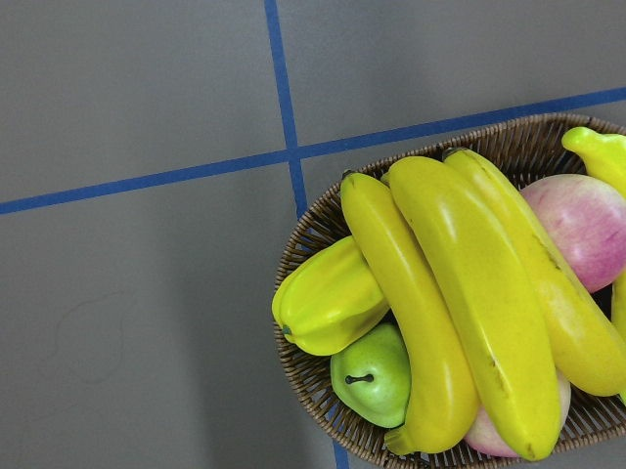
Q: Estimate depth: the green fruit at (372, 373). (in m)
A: Close to 0.288m.
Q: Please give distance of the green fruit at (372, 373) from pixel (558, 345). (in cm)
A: 11.1cm
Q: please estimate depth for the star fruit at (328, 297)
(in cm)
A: Close to 29.0cm.
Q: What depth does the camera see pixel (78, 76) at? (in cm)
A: Somewhere near 39.7cm.
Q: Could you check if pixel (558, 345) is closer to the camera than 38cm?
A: Yep.
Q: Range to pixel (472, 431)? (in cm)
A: That's 29.0cm.
